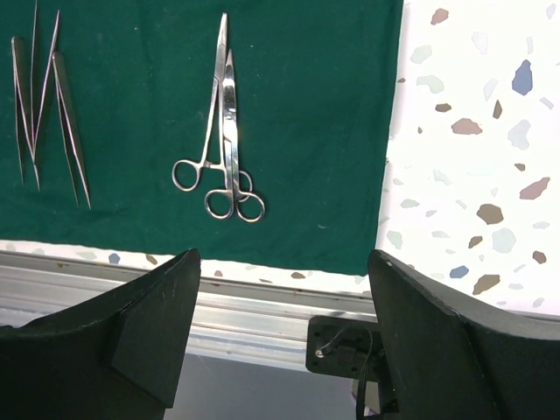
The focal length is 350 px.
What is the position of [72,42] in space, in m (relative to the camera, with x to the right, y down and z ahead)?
(-0.166, -0.134, 0.263)

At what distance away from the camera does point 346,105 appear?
25.0cm

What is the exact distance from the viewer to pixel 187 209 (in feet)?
1.014

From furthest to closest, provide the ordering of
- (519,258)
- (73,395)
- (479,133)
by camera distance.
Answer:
(519,258) → (479,133) → (73,395)

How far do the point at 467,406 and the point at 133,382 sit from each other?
0.254 feet

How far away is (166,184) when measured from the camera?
301mm

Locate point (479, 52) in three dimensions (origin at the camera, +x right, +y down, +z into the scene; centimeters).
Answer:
(12.7, -10.8, 22.5)

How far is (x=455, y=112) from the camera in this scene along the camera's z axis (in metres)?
0.243

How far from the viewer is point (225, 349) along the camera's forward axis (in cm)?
38.1

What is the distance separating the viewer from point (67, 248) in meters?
0.361

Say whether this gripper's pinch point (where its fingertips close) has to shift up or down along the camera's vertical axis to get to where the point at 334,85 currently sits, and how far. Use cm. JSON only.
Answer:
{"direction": "up", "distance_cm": 11.1}

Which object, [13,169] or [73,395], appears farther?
[13,169]

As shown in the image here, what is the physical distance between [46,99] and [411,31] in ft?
0.953

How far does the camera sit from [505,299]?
301mm

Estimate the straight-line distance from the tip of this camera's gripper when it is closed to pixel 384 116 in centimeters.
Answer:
15.2

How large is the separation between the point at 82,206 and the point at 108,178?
44mm

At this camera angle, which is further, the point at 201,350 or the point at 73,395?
the point at 201,350

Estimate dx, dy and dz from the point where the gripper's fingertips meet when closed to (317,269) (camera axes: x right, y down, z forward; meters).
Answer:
(0.029, 0.030, 0.162)

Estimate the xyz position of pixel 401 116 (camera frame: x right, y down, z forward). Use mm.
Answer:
(83, -72, 250)

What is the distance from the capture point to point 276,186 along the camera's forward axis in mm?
286

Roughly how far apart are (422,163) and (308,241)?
0.112 meters

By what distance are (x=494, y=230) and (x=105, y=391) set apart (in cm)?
29.1

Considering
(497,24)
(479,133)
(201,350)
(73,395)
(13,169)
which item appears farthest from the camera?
(201,350)

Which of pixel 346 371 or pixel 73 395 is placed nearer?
pixel 73 395

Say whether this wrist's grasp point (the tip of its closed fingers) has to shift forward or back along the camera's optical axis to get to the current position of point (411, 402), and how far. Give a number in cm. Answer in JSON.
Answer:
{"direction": "back", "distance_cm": 5.0}

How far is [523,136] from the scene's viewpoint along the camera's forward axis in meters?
0.242

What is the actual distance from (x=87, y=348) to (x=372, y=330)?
0.304m
